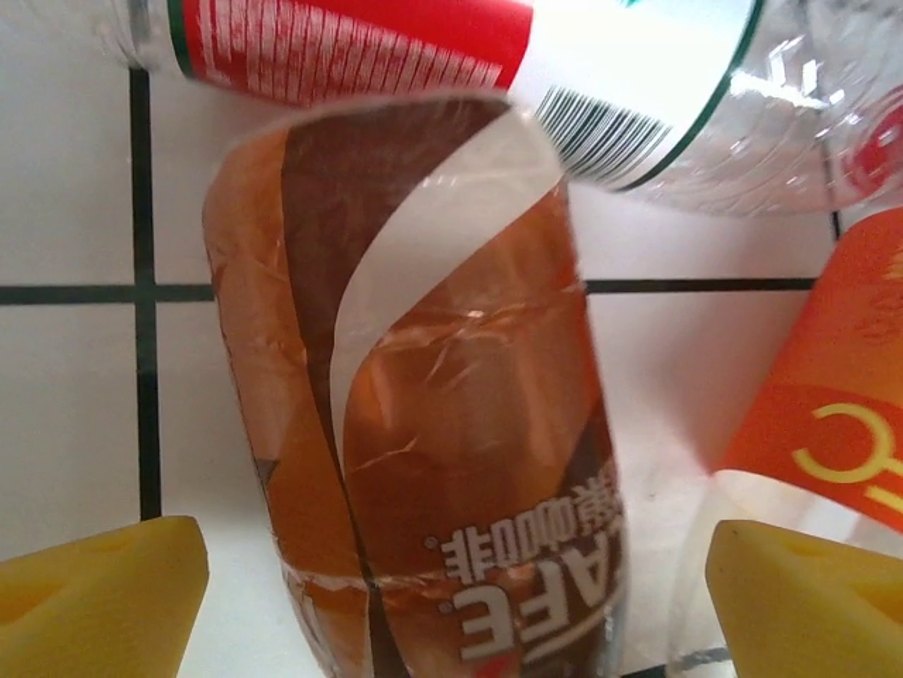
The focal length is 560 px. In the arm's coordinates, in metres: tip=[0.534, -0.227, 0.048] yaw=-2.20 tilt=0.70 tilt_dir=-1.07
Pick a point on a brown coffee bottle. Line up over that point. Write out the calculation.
Brown coffee bottle: pixel (423, 383)
Spot straight below the gripper: (457, 545)
Offset right in the picture ≈ -0.014 m
Offset up in the picture ≈ 0.024 m
Picture right, in the arm's axes = (cos(yaw), sin(yaw)) = (cos(-2.20), sin(-2.20)) = (-0.589, -0.808)
Picture up, in the arm's axes = (-sin(yaw), cos(yaw)) = (0.808, -0.589)
Move = offset right · picture right + offset up · picture up = -0.014 · (-0.589, -0.808) + 0.024 · (0.808, -0.589) = (0.028, -0.003) m
New position = tip + move = (0.534, -0.227) + (0.028, -0.003) = (0.562, -0.230) m
Length of the move = √(0.028² + (-0.003)²) = 0.028 m
Lined up before moving (within 0.02 m)? 0.028 ≥ 0.02, so no
